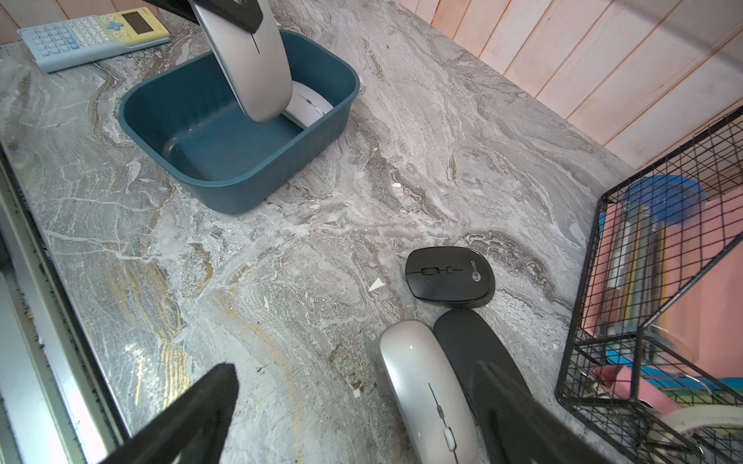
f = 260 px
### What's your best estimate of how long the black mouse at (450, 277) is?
Roughly 3.5 inches

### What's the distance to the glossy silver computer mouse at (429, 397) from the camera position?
Roughly 8.3 inches

